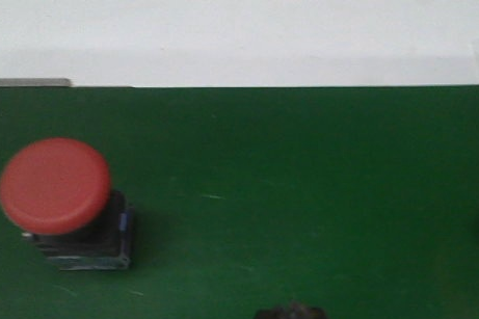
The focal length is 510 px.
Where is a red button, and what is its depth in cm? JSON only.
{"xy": [54, 186], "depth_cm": 19.6}
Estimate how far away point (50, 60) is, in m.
0.363
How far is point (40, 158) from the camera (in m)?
0.199
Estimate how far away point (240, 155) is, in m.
0.281
